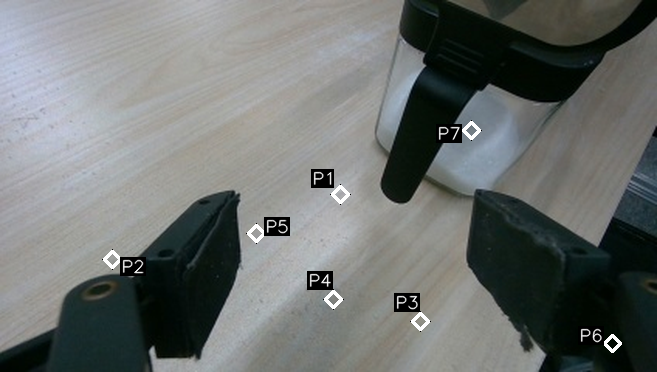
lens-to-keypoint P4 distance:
14 cm.
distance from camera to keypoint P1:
17 cm.
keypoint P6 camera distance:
6 cm.
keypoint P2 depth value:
14 cm.
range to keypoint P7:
14 cm.
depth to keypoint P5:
16 cm.
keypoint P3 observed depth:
14 cm.
